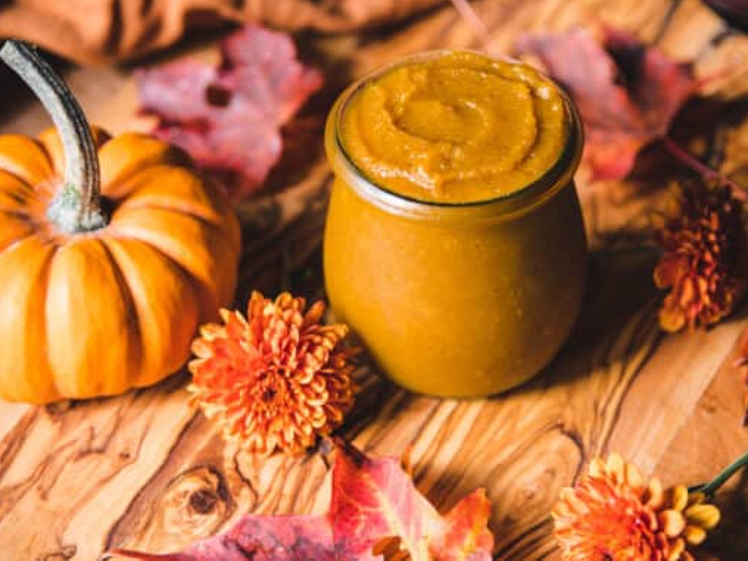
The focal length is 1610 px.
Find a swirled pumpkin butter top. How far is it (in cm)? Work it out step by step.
Position in the image: (455, 128)
Opposite edges: (337, 131), (570, 122)
Apparent span = √((570 − 337)² + (131 − 122)²) = 233 px
Real span ≈ 6.2 cm
Distance = focal length × real span ÷ apparent span = 1610 × 6.2 ÷ 233 = 42.8 cm
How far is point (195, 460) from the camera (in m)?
0.454
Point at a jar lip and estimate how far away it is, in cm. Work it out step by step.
Position in the image: (463, 208)
Opposite edges: (327, 143), (574, 167)
Apparent span = √((574 − 327)² + (167 − 143)²) = 248 px
Real span ≈ 6.5 cm
Distance = focal length × real span ÷ apparent span = 1610 × 6.5 ÷ 248 = 42.2 cm
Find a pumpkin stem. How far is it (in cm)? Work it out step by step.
Position in the image: (72, 137)
Opposite edges: (22, 41), (93, 230)
Apparent span = √((93 − 22)² + (230 − 41)²) = 202 px
Real span ≈ 5.5 cm
Distance = focal length × real span ÷ apparent span = 1610 × 5.5 ÷ 202 = 43.8 cm
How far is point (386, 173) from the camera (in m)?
0.421
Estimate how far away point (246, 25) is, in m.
0.546
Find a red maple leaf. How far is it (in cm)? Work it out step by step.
Position in the image: (614, 92)
Opposite edges: (557, 34), (660, 137)
Apparent span = √((660 − 557)² + (137 − 34)²) = 146 px
Real span ≈ 4.9 cm
Distance = focal length × real span ÷ apparent span = 1610 × 4.9 ÷ 146 = 54.0 cm
